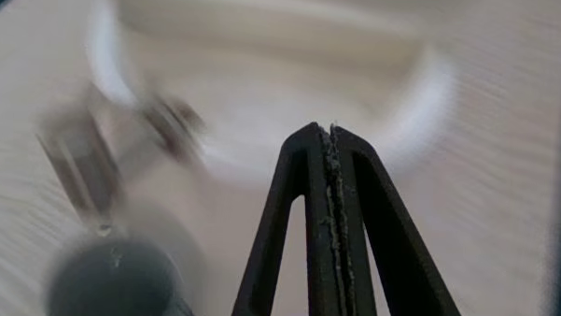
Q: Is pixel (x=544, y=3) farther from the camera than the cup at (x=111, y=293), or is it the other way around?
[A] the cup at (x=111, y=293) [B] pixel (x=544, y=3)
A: B
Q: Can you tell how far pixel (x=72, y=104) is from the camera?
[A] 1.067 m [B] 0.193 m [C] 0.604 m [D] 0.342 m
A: C
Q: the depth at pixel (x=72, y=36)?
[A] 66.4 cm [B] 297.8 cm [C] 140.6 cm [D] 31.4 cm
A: A
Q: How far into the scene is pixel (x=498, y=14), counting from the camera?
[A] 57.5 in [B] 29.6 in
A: B
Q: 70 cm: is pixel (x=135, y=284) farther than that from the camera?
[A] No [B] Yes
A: A
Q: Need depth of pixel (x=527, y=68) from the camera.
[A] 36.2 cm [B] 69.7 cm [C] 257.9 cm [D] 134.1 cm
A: B
